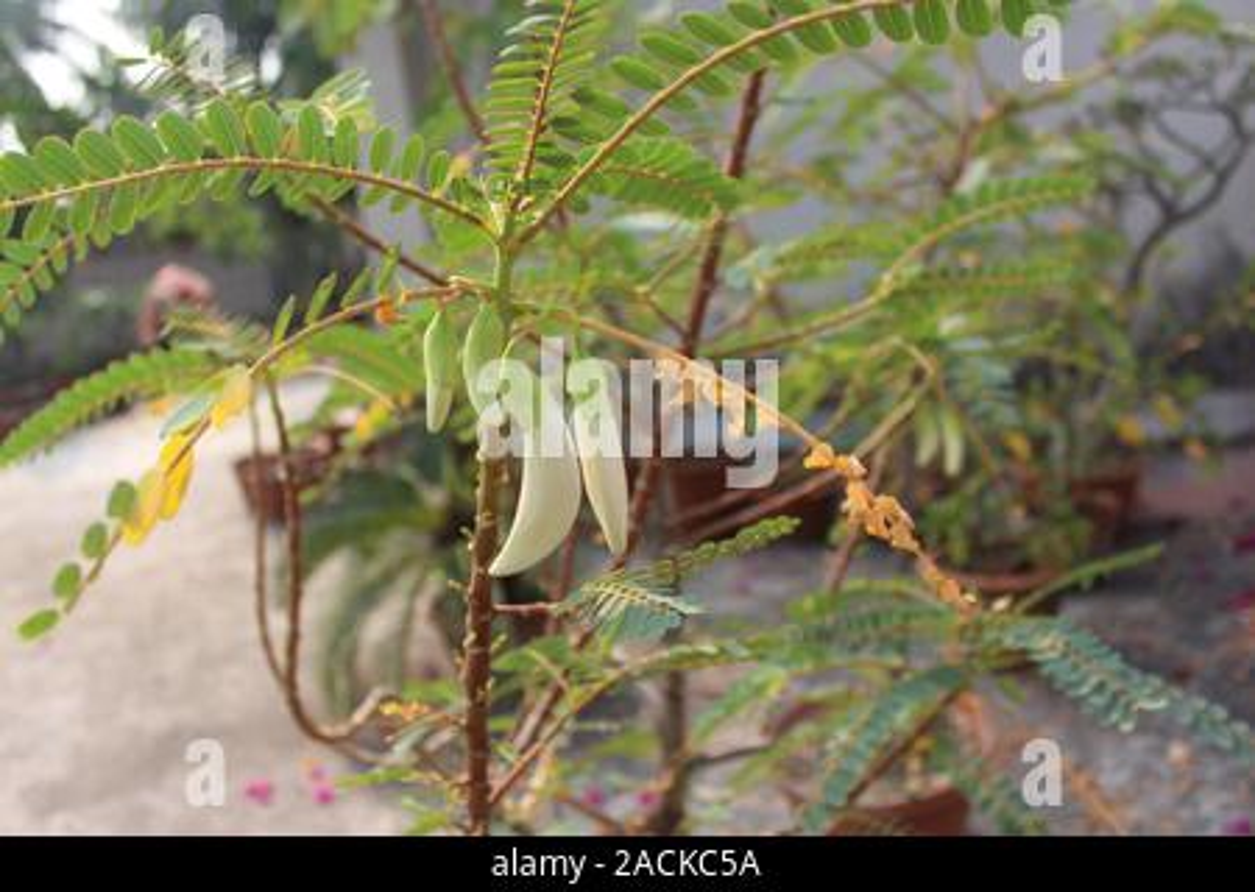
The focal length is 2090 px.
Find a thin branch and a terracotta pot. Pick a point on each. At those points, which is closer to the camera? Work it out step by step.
Thin branch: pixel (375, 241), depth ≈ 133.9 cm
Terracotta pot: pixel (740, 505), depth ≈ 317.0 cm
Depths: 133.9 < 317.0
Closer: thin branch
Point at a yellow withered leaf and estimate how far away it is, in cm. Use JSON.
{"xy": [177, 472], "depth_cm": 114.6}
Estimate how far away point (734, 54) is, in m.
1.092
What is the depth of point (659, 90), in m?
1.119
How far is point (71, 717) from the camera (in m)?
3.010
